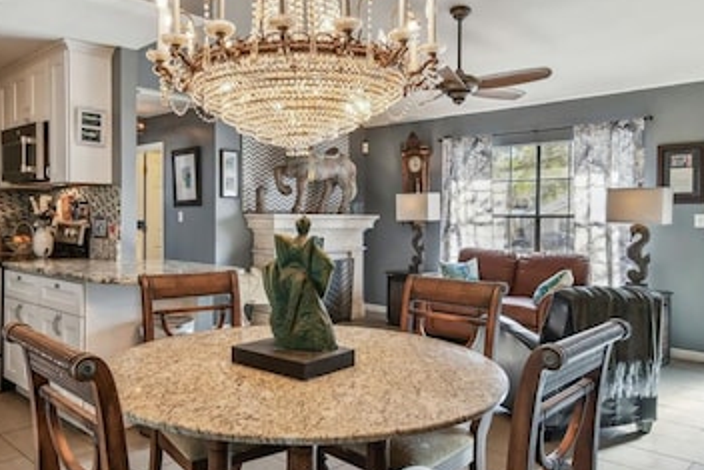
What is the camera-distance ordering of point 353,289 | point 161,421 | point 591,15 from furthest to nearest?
point 353,289
point 591,15
point 161,421

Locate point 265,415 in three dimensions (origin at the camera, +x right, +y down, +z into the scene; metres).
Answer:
(-0.20, 0.40, 1.31)

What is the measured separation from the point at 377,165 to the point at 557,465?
6.20m

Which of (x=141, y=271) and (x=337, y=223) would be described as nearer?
(x=141, y=271)

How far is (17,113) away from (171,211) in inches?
83.8

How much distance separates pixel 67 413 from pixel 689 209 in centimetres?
545

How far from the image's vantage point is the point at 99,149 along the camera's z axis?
3958mm

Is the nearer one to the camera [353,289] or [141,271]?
[141,271]

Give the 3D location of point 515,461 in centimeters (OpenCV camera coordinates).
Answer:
(30, 42, 115)

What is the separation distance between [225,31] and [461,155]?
204 inches

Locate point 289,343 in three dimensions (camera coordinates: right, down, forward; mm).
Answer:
(-189, 312, 1721)

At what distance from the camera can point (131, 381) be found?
1539 millimetres

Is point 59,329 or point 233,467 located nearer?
point 233,467

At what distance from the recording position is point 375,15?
4.55 metres

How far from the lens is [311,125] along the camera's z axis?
215 centimetres

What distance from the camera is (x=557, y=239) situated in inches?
240

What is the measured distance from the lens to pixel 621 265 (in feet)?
18.6

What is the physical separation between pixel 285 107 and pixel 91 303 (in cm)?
194

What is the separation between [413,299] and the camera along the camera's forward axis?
8.06ft

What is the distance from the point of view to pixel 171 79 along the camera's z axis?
204 centimetres

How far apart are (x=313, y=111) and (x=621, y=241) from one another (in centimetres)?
448

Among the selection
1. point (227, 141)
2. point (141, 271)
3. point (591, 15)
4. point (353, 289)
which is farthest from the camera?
point (353, 289)

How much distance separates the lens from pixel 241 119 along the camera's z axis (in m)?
2.16
